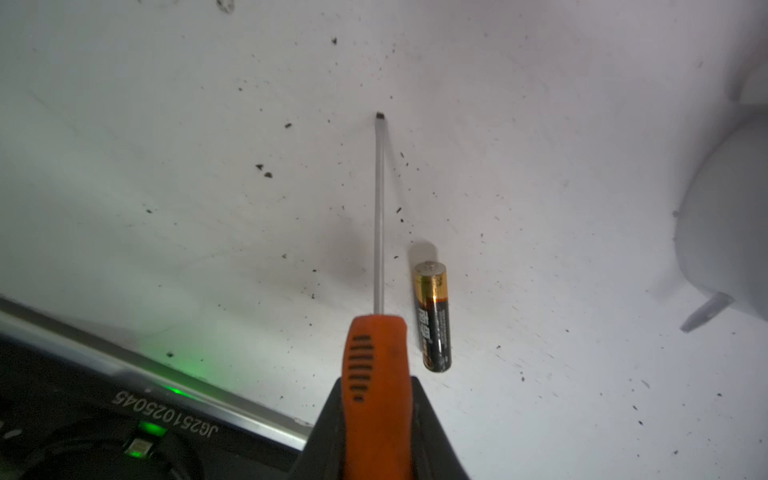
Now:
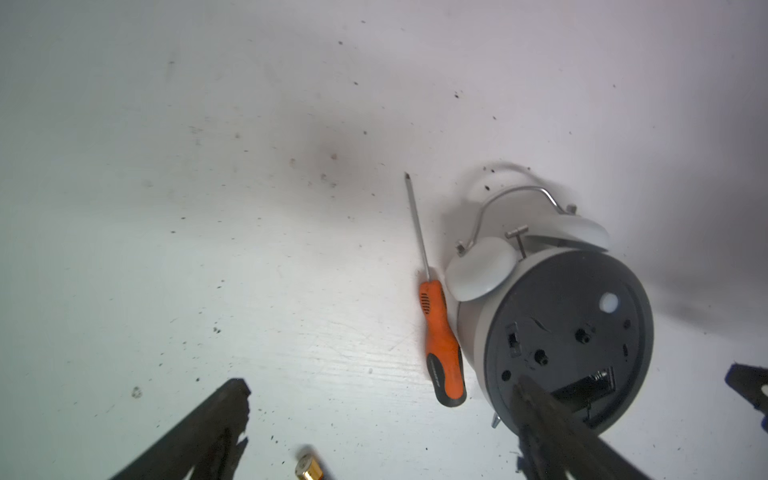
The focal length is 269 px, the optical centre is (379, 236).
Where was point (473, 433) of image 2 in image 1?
[624, 340]
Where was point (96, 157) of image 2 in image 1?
out of view
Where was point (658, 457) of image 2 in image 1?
out of view
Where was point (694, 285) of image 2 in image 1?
out of view
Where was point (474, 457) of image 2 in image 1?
[607, 371]
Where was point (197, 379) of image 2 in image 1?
[334, 39]
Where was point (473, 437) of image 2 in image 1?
[621, 346]
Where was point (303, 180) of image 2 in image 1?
out of view
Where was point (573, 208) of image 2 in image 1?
out of view
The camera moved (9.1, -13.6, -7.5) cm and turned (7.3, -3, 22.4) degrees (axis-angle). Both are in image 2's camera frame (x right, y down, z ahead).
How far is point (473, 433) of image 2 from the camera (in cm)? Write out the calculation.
Same point in image 1: (624, 340)
Lens distortion: small, but non-square pixels can throw off triangulation
Depth: about 22.0 cm
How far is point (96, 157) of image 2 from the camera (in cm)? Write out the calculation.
Same point in image 1: out of view, so can't triangulate
Depth: about 16.3 cm
